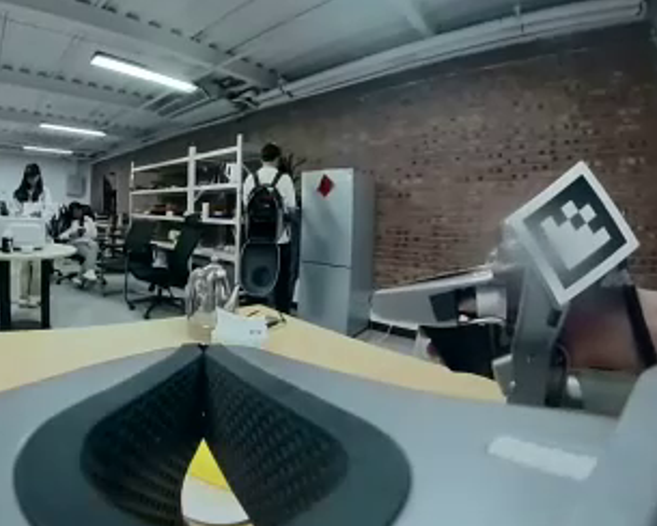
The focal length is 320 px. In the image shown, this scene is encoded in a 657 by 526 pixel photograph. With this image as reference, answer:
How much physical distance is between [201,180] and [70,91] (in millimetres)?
2266

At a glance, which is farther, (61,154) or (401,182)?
(61,154)

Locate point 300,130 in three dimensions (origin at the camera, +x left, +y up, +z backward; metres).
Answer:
(0.263, 1.543, -3.671)

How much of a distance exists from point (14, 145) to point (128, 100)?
2.217 metres

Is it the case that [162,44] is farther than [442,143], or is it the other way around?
[442,143]

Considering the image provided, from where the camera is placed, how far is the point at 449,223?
305.1 centimetres

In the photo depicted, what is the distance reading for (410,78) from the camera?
3.005 m

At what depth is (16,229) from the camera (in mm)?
1614

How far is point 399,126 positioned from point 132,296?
354.6 centimetres

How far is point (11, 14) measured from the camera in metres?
1.310

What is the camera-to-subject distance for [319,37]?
9.363ft

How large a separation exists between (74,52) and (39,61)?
55.3 cm

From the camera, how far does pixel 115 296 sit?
133.34 inches

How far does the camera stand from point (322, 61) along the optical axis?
337.1 cm

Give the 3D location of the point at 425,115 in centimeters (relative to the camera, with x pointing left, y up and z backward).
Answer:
(-97.6, 132.0, -299.9)

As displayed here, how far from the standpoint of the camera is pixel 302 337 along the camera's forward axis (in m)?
1.023

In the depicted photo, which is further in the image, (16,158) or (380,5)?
(16,158)

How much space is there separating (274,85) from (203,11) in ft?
4.974

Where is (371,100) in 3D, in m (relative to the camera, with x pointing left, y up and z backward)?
(-0.526, 1.624, -3.217)

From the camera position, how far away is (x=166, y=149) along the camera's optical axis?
4.720m

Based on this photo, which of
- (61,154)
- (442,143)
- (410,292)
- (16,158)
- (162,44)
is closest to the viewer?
(410,292)

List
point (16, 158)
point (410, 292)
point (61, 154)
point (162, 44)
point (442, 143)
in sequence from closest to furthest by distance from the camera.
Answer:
point (410, 292) → point (162, 44) → point (442, 143) → point (16, 158) → point (61, 154)

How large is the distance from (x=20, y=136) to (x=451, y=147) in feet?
19.974
